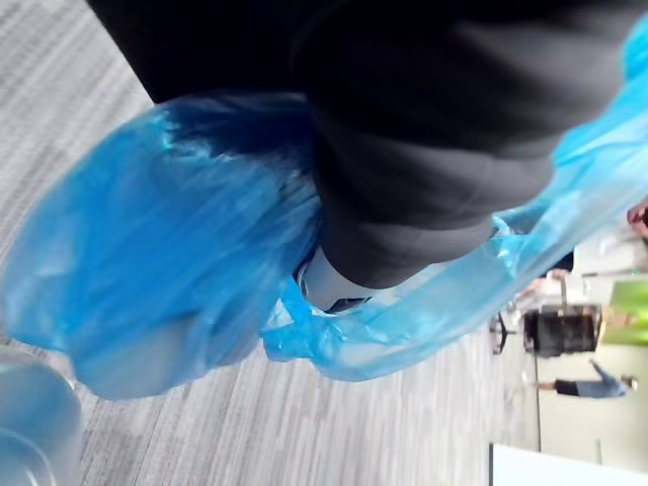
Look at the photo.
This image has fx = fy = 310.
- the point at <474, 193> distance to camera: 7.2 centimetres.
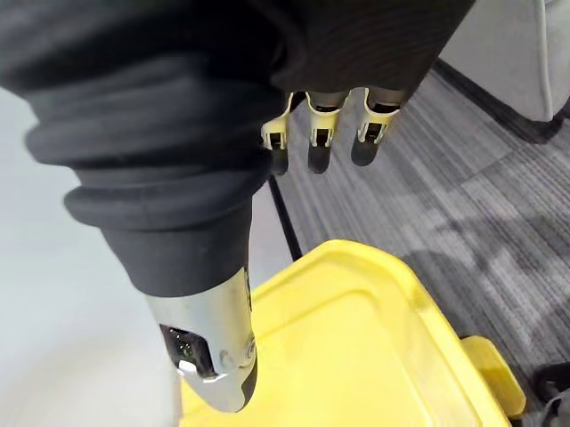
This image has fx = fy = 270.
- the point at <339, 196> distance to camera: 81.0 centimetres.
